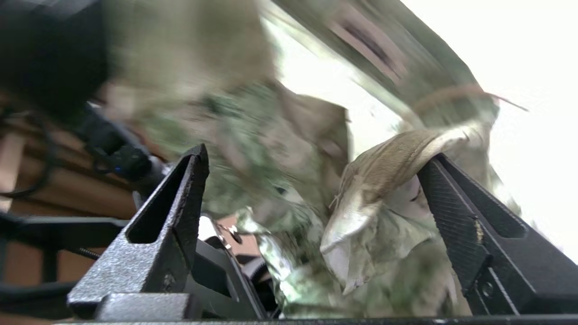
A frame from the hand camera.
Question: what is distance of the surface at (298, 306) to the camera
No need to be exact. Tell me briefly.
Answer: The surface at (298, 306) sits about 17 inches away.

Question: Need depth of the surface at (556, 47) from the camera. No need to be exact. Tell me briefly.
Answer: The depth is 17 inches.

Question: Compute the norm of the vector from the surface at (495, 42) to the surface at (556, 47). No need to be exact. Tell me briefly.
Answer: approx 3 inches

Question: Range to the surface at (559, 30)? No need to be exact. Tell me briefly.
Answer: I'd estimate 17 inches.

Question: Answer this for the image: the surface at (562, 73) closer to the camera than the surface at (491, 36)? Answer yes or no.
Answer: Yes

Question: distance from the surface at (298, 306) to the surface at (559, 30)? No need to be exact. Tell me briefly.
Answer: Looks like 23 inches.

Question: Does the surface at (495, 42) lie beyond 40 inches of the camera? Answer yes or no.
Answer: No

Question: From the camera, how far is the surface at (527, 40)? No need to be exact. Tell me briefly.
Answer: Around 18 inches.

